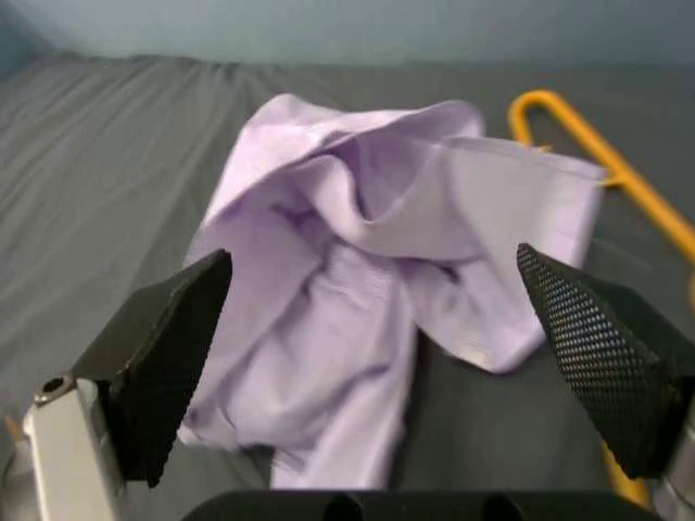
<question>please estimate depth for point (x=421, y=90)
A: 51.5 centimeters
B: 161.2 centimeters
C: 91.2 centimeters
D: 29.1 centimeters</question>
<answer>A</answer>
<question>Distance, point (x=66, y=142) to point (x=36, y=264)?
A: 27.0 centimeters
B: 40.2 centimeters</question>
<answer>A</answer>
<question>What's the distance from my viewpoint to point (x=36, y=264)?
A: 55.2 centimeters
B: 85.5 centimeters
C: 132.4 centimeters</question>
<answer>A</answer>
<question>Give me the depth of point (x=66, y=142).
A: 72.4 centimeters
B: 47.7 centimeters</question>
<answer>A</answer>
